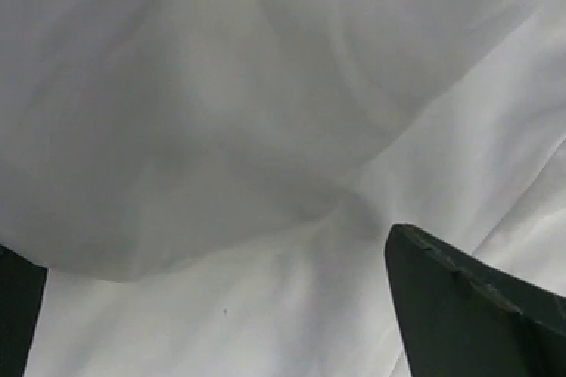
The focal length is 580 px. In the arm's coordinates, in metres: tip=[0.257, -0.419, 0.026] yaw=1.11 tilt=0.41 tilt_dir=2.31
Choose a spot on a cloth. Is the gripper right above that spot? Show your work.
Cloth: pixel (167, 49)
Going straight down, the gripper lands at: (217, 211)
Gap right in the image ≈ -0.011 m
Gap up in the image ≈ 0.047 m
Image right, in the arm's axes = (cos(yaw), sin(yaw)) = (cos(1.11), sin(1.11)) = (0.445, 0.896)
Image up, in the arm's axes = (-sin(yaw), cos(yaw)) = (-0.896, 0.445)
Move = gap right * image right + gap up * image up = -0.011 * (0.445, 0.896) + 0.047 * (-0.896, 0.445) = (-0.047, 0.011) m
Goal = tip + move = (0.257, -0.419) + (-0.047, 0.011) = (0.210, -0.408) m
Distance to move = sqrt((-0.047)^2 + 0.011^2) = 0.048 m
Lined up (within 0.02 m)? 0.048 >= 0.02, so no
